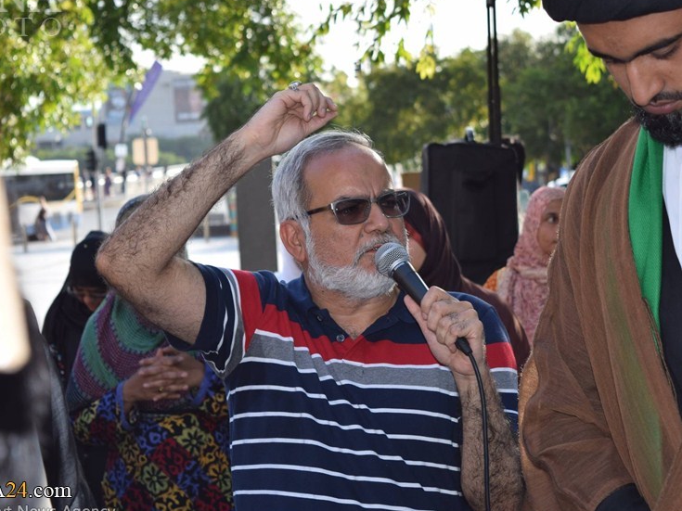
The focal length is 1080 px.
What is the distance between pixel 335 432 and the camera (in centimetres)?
270

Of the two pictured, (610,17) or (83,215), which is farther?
(83,215)

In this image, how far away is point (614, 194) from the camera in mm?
2254

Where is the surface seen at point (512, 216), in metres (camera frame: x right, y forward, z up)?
(1.21, 7.59, 0.27)

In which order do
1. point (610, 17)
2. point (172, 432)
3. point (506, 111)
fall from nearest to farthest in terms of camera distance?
point (610, 17)
point (172, 432)
point (506, 111)

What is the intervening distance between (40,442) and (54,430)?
190 millimetres

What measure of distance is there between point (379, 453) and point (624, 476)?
67 centimetres

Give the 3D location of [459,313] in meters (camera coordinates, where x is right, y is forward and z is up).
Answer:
(0.26, 2.39, -0.13)

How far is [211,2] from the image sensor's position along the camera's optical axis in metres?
14.4

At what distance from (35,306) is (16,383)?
1543 cm

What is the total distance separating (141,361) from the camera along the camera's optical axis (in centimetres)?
371

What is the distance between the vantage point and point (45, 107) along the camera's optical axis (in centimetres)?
1528

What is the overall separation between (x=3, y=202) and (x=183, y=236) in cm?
44

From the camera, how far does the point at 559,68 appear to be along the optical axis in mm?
47403

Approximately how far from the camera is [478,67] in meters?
36.8

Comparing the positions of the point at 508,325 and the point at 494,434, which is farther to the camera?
the point at 508,325

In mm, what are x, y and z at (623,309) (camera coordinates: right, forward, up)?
(563, 2150, -107)

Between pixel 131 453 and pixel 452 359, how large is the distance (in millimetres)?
1585

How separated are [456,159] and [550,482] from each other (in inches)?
202

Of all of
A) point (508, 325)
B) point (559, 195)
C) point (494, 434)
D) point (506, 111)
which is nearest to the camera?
point (494, 434)

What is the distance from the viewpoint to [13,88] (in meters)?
14.2

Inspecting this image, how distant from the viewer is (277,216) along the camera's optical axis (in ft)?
10.3

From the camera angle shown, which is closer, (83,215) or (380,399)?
(380,399)
